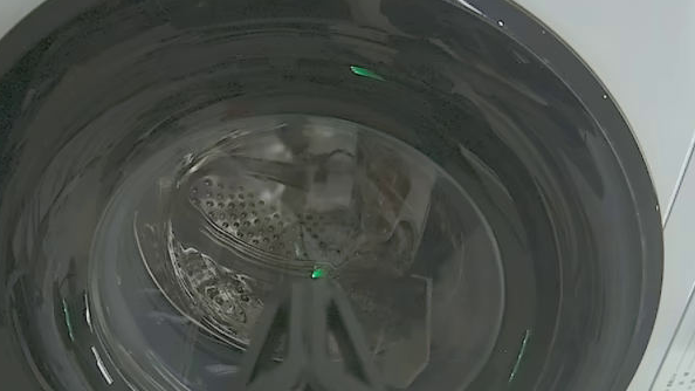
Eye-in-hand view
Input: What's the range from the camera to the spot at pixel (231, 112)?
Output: 345 mm.
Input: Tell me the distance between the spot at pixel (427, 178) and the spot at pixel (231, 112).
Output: 129 mm.
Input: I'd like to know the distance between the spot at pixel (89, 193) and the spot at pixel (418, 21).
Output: 232 mm.
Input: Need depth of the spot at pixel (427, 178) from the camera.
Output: 373 mm.
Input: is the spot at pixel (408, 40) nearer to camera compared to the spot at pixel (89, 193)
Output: Yes.
